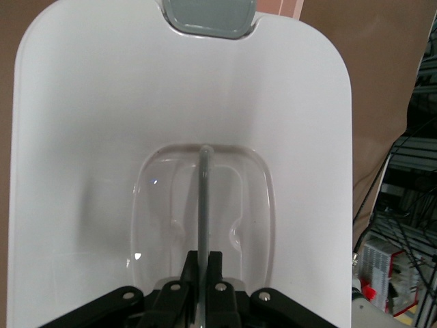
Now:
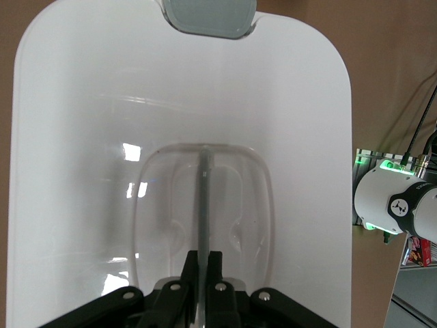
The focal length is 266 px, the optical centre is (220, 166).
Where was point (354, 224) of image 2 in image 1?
hidden
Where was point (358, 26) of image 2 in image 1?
hidden
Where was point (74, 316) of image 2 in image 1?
on the gripper
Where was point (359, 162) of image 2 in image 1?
hidden
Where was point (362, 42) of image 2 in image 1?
hidden
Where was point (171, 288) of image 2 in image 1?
on the gripper
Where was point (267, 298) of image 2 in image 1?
on the gripper
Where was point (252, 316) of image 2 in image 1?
on the gripper
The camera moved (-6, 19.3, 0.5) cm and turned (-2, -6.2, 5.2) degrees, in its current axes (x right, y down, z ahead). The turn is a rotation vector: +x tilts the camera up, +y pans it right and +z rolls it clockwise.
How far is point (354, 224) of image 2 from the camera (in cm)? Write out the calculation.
Match in image 1: hidden, so can't triangulate
Estimated depth ≈ 68.1 cm
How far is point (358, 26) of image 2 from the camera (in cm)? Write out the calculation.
Match in image 1: hidden, so can't triangulate
Estimated depth ≈ 56.9 cm
